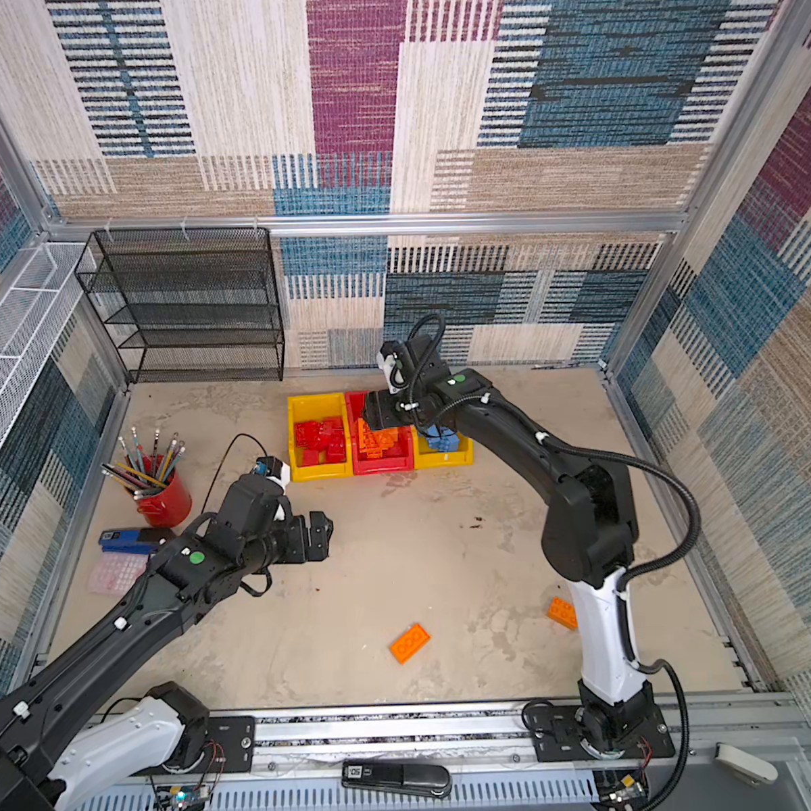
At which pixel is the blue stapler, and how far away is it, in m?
(121, 541), 0.924 m
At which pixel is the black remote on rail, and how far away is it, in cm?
(374, 776), 68.8 cm
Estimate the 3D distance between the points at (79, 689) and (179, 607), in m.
0.104
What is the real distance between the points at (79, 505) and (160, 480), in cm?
25.9
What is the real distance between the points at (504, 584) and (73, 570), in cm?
78.0
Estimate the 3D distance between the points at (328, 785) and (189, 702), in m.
0.234
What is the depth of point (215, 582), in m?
0.540
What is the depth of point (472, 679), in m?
0.809
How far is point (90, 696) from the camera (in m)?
0.440
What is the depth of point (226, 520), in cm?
58.8
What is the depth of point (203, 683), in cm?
81.2
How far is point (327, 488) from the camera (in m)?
1.031
